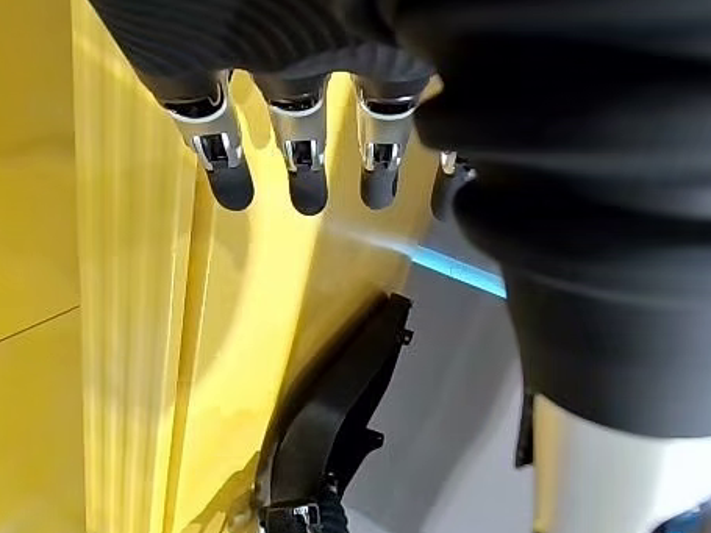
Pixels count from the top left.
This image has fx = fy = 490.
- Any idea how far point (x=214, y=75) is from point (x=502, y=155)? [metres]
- 0.079 metres
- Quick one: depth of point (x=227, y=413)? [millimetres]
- 257 millimetres
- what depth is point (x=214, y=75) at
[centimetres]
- 11.1 centimetres
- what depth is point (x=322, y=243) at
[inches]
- 12.0 inches
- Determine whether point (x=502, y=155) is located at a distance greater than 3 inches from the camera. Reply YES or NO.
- NO
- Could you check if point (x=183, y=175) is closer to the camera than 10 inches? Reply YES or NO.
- YES
